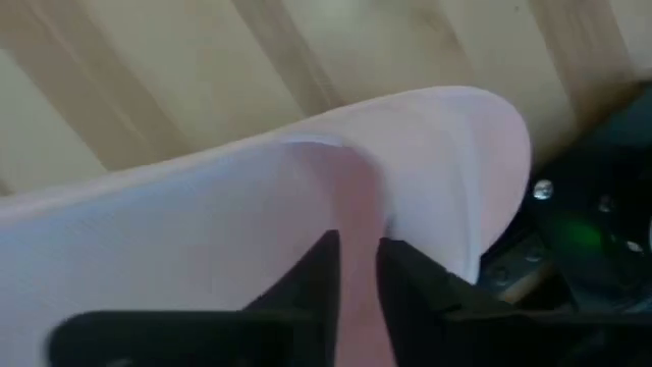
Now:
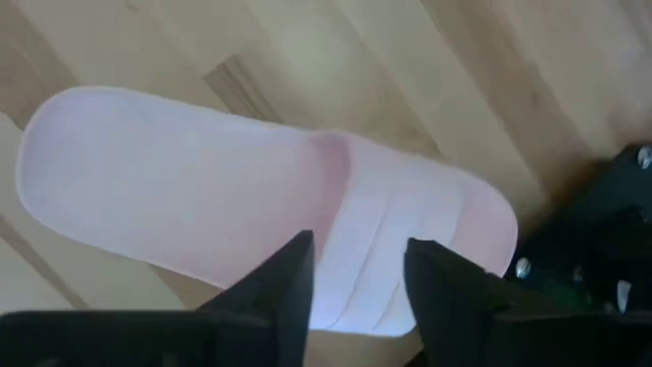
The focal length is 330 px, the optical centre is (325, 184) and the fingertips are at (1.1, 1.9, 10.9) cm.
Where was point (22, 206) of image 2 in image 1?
out of view
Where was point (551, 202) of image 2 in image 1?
[578, 126]
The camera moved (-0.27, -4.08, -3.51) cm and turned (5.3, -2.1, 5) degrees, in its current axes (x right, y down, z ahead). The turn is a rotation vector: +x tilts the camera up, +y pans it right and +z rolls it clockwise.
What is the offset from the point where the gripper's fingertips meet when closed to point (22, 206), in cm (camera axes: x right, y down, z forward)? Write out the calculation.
In image 1: out of view, so can't triangulate
Estimated depth ≈ 17.4 cm
Right of the camera ≈ -16.2 cm
Down from the camera ≈ 1.2 cm
Offset = (right, down, depth) − fingertips = (-16.2, 1.2, 17.4) − (1.1, 1.9, 10.9) = (-17.3, -0.7, 6.5) cm
Between the fingers? no
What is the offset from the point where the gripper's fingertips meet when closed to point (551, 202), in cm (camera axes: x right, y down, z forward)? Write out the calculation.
In image 1: (578, 126)
Lens distortion: small
Without the rotation = (578, 126) rotated by (-5.3, 2.1, -5) degrees = (589, 133)
Shift in y = 133 − 202 = -69 px
Pixels from centre = 133 − 184 = -51 px
Depth = (focal length × move down − pixels from centre × move ahead) / shift = (330 × (-4.08) − (-51) × (-3.51)) / (-69) = (-1346.4 − 179.01) / (-69) = -1525.41 / (-69) = 22.1 cm
Right of the camera ≈ 15.3 cm
Down from the camera ≈ 1.2 cm
Offset = (right, down, depth) − fingertips = (15.3, 1.2, 22.1) − (1.1, 1.9, 10.9) = (14.2, -0.7, 11.2) cm
Between the fingers? no
